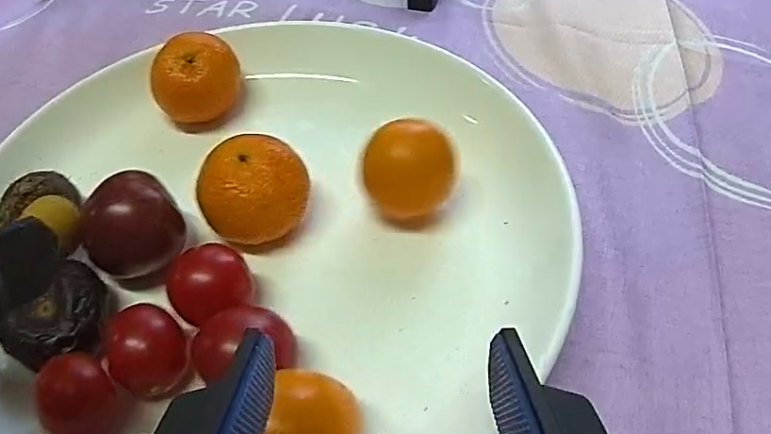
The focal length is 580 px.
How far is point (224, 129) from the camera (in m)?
0.276
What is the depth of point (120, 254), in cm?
19.3
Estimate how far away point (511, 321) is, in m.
0.188
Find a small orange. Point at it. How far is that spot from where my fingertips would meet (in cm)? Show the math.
Where the fingertips would meet: at (387, 357), depth ≈ 12.9 cm
Small orange: at (409, 170), depth ≈ 20.9 cm
Forward = object depth − fingertip depth = 20.9 − 12.9 = 8.0 cm
Right of the fingertips ≈ 0.8 cm
Down from the fingertips ≈ -4.6 cm
Distance = √(forward² + right² + down²) = √(8.0² + 0.8² + (-4.6)²) = 9.3 cm
